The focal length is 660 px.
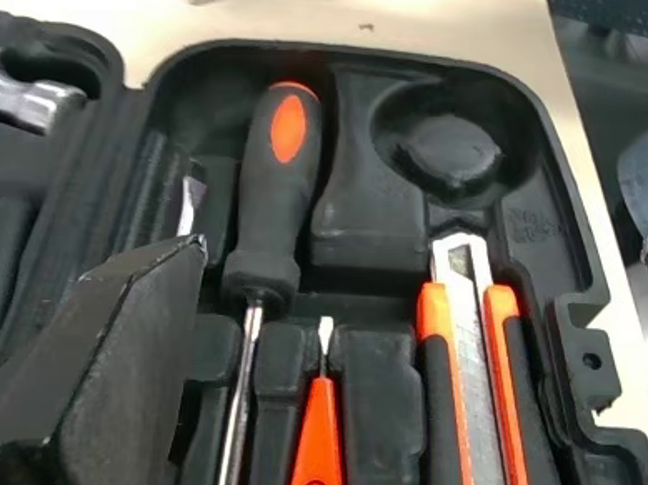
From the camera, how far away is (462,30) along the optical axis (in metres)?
0.290

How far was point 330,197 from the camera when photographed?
206 mm

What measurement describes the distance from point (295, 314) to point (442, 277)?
0.146ft

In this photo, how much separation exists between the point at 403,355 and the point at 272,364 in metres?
0.035

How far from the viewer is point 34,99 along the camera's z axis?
22.1 centimetres

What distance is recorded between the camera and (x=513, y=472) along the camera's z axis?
15.7cm

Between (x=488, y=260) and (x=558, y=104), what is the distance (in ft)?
0.340

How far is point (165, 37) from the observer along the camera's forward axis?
0.266m

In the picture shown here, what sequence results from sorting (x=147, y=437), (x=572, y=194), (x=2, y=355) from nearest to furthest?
1. (x=147, y=437)
2. (x=2, y=355)
3. (x=572, y=194)

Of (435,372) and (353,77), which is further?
(353,77)

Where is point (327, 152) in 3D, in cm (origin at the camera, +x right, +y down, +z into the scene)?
(0.2, -3.1, 22.5)

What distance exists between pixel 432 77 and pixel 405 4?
8.3 centimetres

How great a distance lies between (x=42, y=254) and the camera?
0.588 ft

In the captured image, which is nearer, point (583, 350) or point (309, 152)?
point (583, 350)

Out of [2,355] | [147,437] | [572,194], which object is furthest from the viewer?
[572,194]

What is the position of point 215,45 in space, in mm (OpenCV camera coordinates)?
(-38, -70, 233)

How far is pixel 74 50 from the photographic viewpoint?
0.766 feet

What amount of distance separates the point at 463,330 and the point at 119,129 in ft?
0.403

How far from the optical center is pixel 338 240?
7.75 inches

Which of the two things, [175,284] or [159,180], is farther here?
[159,180]

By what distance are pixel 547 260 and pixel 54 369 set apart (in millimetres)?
159

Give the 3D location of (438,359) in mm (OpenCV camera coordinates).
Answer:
(31, 31, 174)

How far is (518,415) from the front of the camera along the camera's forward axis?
0.165 meters
